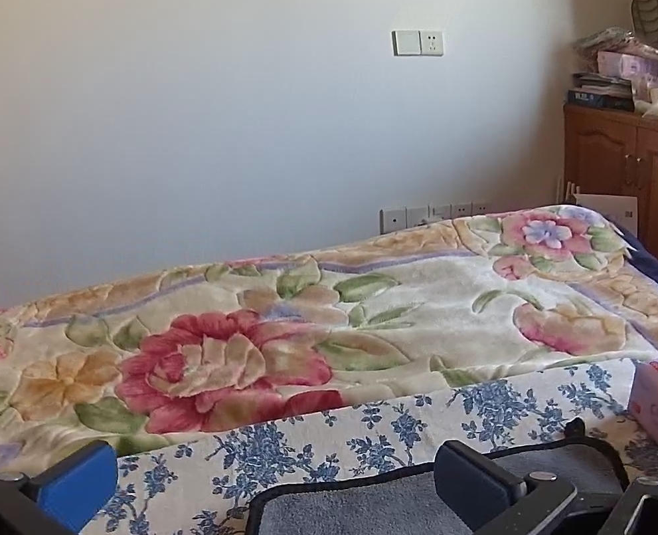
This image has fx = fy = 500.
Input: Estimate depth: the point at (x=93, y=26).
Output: 1.28 meters
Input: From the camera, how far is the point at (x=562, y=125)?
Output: 1.71 meters
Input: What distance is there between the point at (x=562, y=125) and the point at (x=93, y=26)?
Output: 1.67 meters
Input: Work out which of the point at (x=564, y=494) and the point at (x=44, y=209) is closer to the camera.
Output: the point at (x=564, y=494)
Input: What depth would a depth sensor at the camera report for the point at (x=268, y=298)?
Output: 0.75 meters
